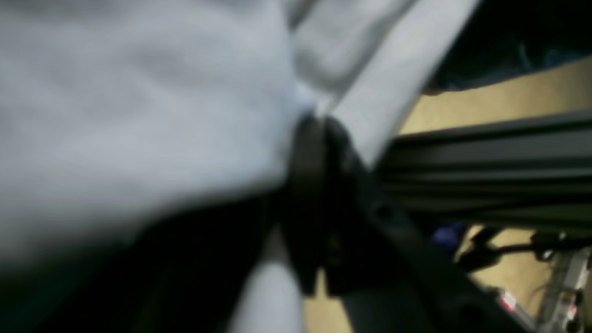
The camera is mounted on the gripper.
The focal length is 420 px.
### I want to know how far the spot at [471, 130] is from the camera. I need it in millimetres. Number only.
326

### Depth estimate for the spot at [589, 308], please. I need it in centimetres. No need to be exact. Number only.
184

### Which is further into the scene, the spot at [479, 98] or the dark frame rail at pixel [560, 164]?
spot at [479, 98]

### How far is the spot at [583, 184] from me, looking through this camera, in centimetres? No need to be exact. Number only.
25

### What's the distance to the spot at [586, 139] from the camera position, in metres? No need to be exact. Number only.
0.26

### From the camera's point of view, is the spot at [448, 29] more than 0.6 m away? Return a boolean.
false

